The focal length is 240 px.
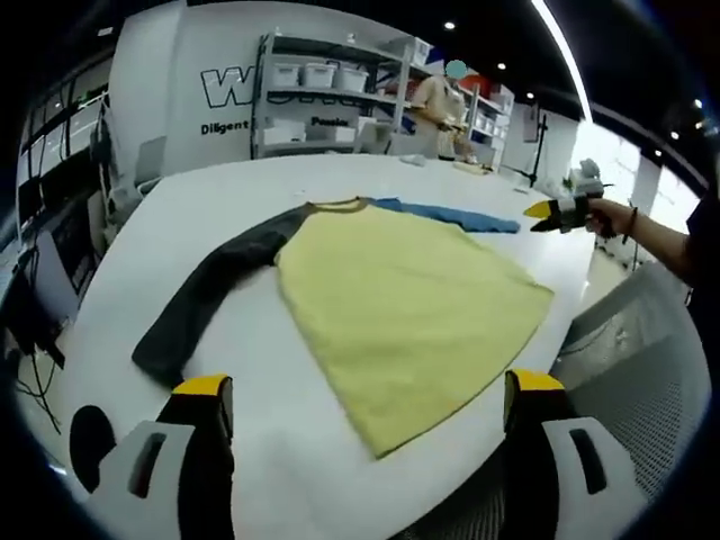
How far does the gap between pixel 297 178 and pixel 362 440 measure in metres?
0.701

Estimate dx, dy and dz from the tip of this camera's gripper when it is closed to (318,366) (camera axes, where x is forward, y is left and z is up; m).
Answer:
(0.066, 0.038, -0.032)

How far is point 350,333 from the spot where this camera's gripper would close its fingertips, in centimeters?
10.0

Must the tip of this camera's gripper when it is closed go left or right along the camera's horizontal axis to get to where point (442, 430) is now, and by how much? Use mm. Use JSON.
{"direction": "right", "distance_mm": 62}

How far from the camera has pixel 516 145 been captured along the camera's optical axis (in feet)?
11.987

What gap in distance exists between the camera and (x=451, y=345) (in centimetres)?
22.1

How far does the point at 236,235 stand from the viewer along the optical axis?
0.355m

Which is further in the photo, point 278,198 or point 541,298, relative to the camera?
point 278,198

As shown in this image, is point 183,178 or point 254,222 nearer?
point 254,222

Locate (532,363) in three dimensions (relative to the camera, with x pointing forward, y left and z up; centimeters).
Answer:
(20.3, -18.5, -10.4)

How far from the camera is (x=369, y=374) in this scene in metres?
0.188

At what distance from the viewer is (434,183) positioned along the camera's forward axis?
0.819 meters

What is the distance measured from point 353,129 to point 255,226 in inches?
92.49

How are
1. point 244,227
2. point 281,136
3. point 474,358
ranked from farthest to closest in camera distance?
point 281,136 > point 244,227 > point 474,358

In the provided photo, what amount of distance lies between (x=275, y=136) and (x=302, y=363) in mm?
2186

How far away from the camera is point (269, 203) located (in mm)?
485

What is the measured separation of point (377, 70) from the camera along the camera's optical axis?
7.688 ft

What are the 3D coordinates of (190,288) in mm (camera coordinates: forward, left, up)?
(221, 202, -21)

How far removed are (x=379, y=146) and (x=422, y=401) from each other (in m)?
2.534

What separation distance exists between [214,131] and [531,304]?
277.4 cm

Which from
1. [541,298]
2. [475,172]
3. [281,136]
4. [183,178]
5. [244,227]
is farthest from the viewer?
[281,136]

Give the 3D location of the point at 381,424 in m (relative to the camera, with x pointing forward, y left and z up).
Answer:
(0.152, -0.012, -0.116)

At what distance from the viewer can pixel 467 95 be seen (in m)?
2.768

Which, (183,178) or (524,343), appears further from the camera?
(183,178)

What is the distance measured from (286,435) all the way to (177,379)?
0.111m

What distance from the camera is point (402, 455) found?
132mm

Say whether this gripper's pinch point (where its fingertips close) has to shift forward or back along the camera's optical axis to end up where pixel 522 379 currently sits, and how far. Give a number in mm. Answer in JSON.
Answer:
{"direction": "back", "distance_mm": 43}
